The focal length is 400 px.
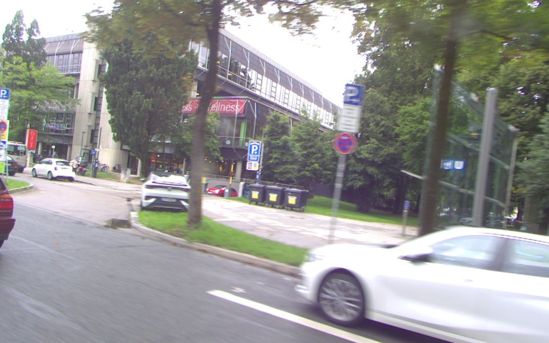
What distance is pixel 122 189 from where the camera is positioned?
27.4 metres

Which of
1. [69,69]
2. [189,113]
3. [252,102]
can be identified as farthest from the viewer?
[69,69]

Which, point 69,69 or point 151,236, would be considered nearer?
point 151,236

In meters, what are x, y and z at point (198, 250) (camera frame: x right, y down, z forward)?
(-1.72, 1.72, 8.92)

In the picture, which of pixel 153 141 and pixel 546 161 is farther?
pixel 153 141

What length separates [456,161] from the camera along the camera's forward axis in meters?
14.8

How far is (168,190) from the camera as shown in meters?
14.4

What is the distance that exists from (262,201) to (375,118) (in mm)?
15757

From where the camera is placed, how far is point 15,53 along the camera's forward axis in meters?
52.3

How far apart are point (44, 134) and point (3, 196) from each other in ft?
183

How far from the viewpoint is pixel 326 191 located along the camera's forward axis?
5484cm

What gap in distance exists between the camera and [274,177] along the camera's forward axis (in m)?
32.1

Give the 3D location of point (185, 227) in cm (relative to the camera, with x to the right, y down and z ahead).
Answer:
(-232, 140, 1034)

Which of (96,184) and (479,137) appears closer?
(479,137)

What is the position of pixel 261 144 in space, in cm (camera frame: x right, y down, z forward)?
(-96, -193, 3004)

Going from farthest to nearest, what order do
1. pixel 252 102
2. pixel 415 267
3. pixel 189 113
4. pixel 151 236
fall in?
pixel 189 113
pixel 252 102
pixel 151 236
pixel 415 267

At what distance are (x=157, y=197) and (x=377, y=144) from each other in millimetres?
23919

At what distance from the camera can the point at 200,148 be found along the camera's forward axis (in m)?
10.5

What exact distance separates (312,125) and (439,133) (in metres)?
29.4

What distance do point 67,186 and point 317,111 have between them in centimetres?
2093

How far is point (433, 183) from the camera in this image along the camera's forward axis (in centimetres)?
711

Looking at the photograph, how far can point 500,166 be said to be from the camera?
53.3 feet

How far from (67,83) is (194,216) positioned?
48.8 m
